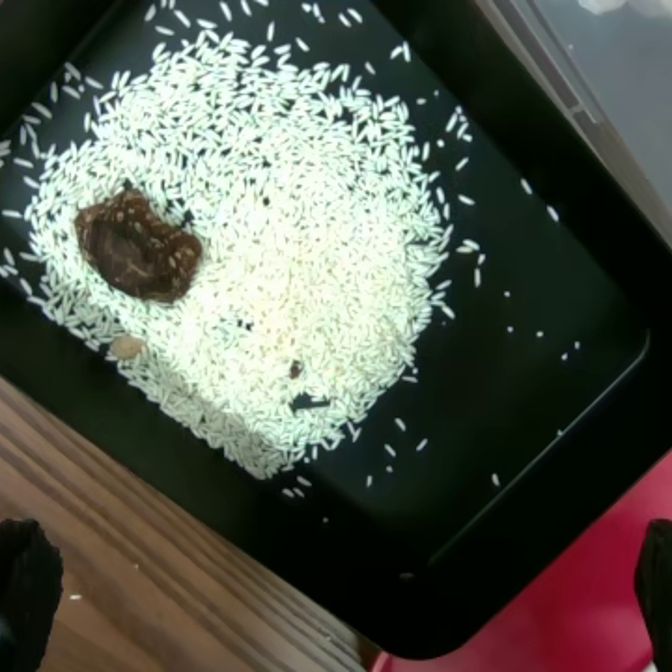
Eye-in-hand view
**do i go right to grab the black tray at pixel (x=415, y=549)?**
yes

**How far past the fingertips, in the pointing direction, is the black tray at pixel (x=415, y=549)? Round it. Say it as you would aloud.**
five inches

